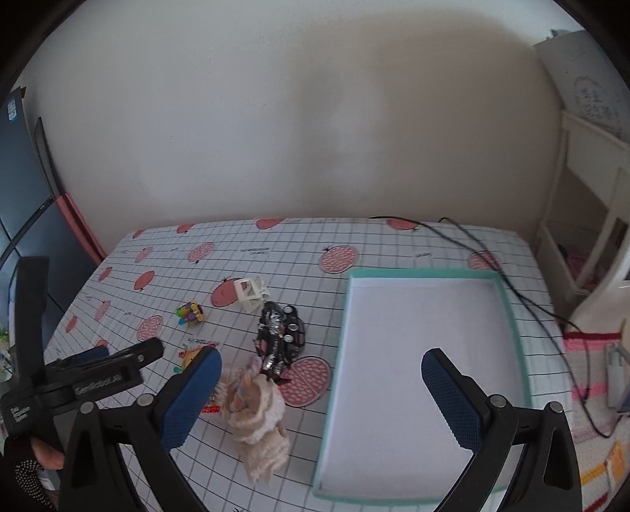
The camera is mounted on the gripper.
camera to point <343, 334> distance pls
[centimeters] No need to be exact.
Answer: 29 cm.
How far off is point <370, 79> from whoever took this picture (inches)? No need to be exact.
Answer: 13 in.
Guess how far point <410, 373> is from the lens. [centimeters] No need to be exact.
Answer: 25 cm.
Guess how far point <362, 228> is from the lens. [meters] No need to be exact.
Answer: 0.46 m.
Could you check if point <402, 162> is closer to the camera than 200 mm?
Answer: No.
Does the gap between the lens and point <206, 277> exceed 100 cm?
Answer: No.
